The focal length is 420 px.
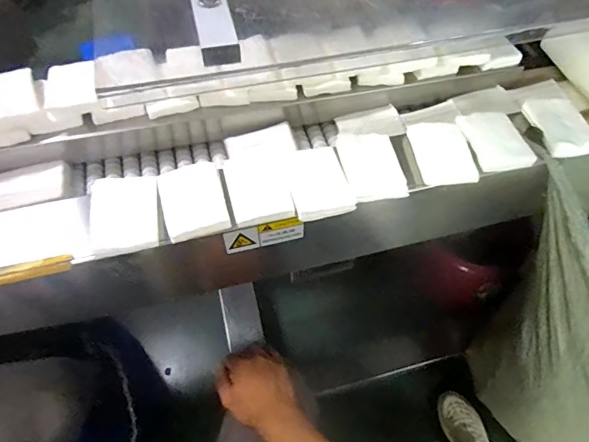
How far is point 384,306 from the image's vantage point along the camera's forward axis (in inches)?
55.12

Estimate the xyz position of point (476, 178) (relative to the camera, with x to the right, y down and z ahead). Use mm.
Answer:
(238, -56, 549)

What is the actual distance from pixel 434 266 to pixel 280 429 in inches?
37.06

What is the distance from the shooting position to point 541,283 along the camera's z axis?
71.6 cm

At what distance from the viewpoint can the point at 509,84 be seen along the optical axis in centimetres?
72.9

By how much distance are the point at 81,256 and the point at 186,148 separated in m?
0.263

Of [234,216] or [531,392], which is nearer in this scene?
[234,216]

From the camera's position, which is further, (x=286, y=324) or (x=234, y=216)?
(x=286, y=324)

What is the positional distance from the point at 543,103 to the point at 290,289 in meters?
0.911

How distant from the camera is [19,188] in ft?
1.918

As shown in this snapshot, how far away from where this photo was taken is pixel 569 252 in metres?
0.627

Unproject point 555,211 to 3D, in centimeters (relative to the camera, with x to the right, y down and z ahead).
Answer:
(38.1, -1.4, 61.1)

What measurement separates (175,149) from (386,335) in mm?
997

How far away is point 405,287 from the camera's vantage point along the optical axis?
4.561 feet

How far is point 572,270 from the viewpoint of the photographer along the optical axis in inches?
25.33

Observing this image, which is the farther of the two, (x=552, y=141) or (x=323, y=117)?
(x=323, y=117)

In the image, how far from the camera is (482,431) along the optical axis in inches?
45.91

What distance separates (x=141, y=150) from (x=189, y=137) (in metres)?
0.077

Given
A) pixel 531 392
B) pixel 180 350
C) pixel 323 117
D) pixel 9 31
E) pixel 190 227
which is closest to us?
pixel 190 227

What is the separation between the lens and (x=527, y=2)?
0.373 metres

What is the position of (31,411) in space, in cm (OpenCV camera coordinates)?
(-47.4, 34.3, 76.0)

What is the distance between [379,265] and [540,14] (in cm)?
107.7

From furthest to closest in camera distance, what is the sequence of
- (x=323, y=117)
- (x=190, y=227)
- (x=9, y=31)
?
(x=9, y=31), (x=323, y=117), (x=190, y=227)
